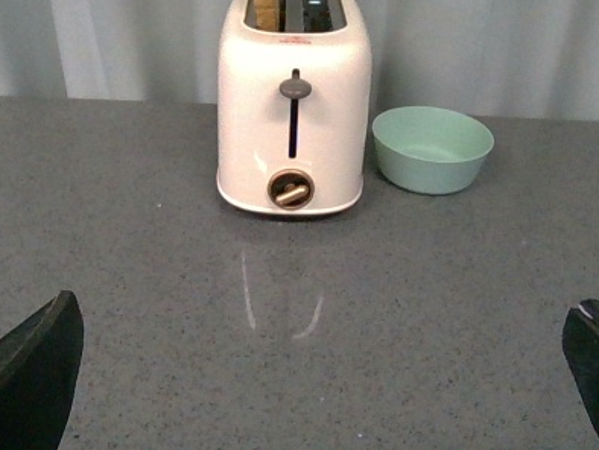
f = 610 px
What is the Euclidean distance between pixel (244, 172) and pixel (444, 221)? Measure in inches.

Roughly 7.5 in.

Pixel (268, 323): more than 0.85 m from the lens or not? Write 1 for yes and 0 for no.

0

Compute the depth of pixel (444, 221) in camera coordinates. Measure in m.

Roughly 0.567 m.

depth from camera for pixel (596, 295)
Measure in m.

Roughly 0.492 m.

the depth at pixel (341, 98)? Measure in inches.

Roughly 18.8 in.

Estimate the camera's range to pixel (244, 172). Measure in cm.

Roughly 51.8 cm.

